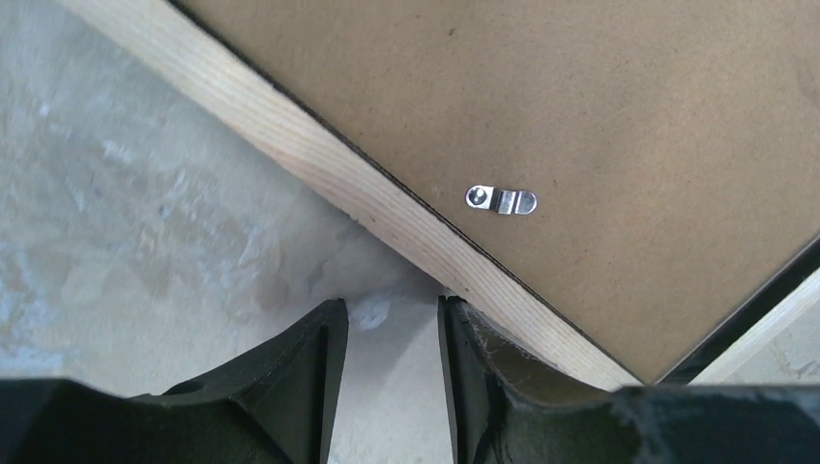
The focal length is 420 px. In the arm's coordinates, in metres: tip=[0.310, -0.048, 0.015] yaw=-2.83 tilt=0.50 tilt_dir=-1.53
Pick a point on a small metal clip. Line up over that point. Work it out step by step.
Small metal clip: pixel (511, 202)
Where the gripper would land: (392, 298)
Offset right in the picture ≈ 0.040 m
Offset up in the picture ≈ 0.037 m
Picture right, in the arm's axes = (cos(yaw), sin(yaw)) = (cos(-2.83), sin(-2.83)) = (-0.952, -0.307)
Picture up, in the arm's axes = (-sin(yaw), cos(yaw)) = (0.307, -0.952)
Move = offset right · picture right + offset up · picture up = 0.040 · (-0.952, -0.307) + 0.037 · (0.307, -0.952) = (-0.027, -0.048) m
Goal = tip + move = (0.310, -0.048) + (-0.027, -0.048) = (0.283, -0.096) m
Length of the move = √((-0.027)² + (-0.048)²) = 0.055 m
Lined up before moving (within 0.02 m)? 0.055 ≥ 0.02, so no
